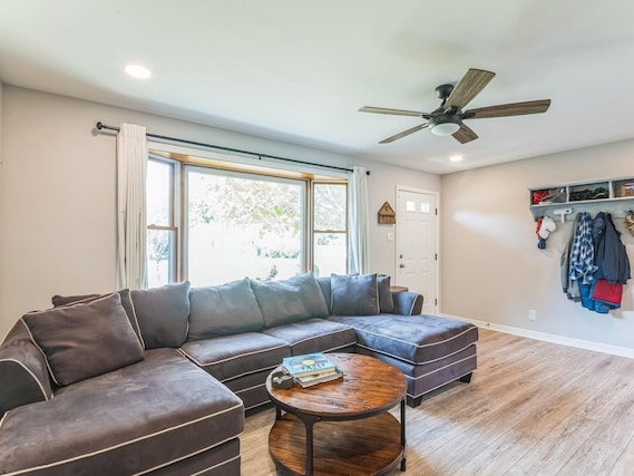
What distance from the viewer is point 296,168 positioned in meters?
4.06

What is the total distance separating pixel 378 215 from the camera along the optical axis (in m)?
4.81

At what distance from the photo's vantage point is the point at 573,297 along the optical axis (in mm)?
3934

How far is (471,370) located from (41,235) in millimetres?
3778

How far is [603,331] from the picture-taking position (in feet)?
12.6

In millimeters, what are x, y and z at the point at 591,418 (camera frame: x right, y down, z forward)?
(2022, 1329, 2368)

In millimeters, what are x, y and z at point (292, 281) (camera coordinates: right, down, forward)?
(-254, 465, 3594)

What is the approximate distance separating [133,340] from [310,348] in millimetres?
1304

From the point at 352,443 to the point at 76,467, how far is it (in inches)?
52.7

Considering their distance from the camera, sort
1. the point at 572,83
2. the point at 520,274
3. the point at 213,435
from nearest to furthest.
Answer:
the point at 213,435 < the point at 572,83 < the point at 520,274

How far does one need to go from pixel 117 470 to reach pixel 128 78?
2442mm

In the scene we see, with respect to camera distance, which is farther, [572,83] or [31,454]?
[572,83]

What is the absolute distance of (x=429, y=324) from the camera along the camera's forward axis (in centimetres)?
301

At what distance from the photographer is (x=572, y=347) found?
4.01 meters

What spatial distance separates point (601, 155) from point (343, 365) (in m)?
4.09

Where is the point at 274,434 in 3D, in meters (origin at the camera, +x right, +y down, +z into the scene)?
(-0.25, 1.19, 2.04)

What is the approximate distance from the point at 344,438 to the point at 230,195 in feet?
9.32

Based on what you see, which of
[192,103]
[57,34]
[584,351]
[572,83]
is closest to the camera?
[57,34]

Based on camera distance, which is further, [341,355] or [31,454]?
[341,355]

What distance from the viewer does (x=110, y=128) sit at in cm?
293

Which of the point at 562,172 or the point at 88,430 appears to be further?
the point at 562,172

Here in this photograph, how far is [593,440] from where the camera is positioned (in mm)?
2102

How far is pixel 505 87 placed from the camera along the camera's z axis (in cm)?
245
